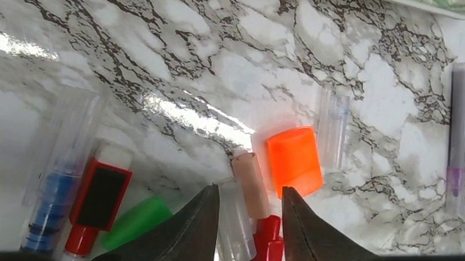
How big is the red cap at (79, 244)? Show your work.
Physical size ≈ 1.1 cm
Opposite edges: (75, 255), (86, 227)
Size in pixels = √((86 − 75)² + (255 − 227)²) = 30 px
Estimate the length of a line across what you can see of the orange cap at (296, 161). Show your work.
Physical size ≈ 2.5 cm
Opposite edges: (270, 167), (317, 158)
Size in pixels = √((317 − 270)² + (167 − 158)²) = 48 px
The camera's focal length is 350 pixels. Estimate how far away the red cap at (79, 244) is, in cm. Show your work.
Distance from the camera = focal length × physical size / size in pixels = 350 × 1.1 / 30 = 12.8 cm
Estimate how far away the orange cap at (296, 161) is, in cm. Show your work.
Distance from the camera = focal length × physical size / size in pixels = 350 × 2.5 / 48 = 18.2 cm
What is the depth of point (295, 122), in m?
0.181
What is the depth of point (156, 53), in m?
0.136
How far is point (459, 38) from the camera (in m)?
0.260
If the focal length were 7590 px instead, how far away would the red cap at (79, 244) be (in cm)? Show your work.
Distance from the camera = focal length × physical size / size in pixels = 7590 × 1.1 / 30 = 278.3 cm
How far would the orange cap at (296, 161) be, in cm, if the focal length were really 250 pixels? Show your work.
Distance from the camera = focal length × physical size / size in pixels = 250 × 2.5 / 48 = 13.0 cm
